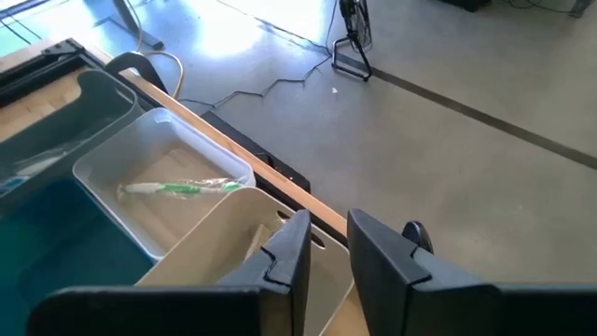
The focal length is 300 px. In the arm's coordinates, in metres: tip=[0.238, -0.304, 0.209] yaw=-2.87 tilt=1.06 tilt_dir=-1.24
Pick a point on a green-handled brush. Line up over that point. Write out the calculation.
Green-handled brush: pixel (177, 189)
Spot straight below the gripper: below the image
Gap right in the image ≈ -0.182 m
Gap up in the image ≈ 0.156 m
Image right, in the arm's axes = (cos(yaw), sin(yaw)) = (cos(-2.87), sin(-2.87)) = (-0.963, -0.268)
Image up, in the arm's axes = (-sin(yaw), cos(yaw)) = (0.268, -0.963)
Move = gap right * image right + gap up * image up = -0.182 * (-0.963, -0.268) + 0.156 * (0.268, -0.963) = (0.217, -0.101) m
New position = tip + move = (0.238, -0.304) + (0.217, -0.101) = (0.455, -0.405) m
Distance to move = sqrt(0.217^2 + (-0.101)^2) = 0.239 m
Already lined up (within 0.02 m)? 0.239 >= 0.02, so no
